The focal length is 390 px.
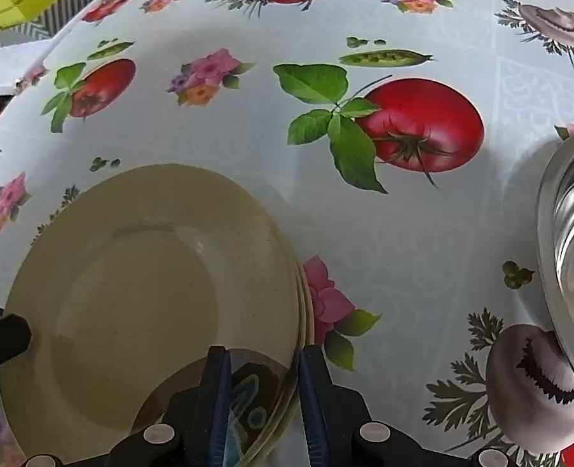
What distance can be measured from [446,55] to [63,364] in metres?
0.270

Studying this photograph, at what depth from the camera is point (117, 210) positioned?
6.70 inches

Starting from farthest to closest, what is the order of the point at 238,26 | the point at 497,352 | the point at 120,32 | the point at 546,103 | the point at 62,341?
1. the point at 120,32
2. the point at 238,26
3. the point at 546,103
4. the point at 62,341
5. the point at 497,352

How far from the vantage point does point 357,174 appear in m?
0.185

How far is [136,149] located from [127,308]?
0.117m

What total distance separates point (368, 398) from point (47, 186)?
24.6cm

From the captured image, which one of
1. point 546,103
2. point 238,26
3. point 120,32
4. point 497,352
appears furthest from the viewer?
point 120,32

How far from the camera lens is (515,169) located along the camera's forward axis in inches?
6.59

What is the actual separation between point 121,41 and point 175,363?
307 millimetres

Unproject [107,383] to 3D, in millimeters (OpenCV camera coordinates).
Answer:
(-75, 63, 144)

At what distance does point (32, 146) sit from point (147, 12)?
0.175 meters

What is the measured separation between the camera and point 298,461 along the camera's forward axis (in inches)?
5.20

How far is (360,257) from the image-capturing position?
0.543ft

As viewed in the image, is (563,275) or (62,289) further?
(62,289)

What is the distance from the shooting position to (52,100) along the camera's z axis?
11.68 inches

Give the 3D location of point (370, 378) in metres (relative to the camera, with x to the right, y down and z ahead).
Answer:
(0.033, 0.055, 0.141)

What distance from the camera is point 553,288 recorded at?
0.339 ft

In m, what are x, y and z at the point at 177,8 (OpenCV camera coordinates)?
(-0.098, -0.212, 0.313)

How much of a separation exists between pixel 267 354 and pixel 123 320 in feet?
0.232

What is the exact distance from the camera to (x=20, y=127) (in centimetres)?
29.4

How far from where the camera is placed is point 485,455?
64 mm

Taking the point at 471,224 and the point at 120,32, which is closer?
the point at 471,224
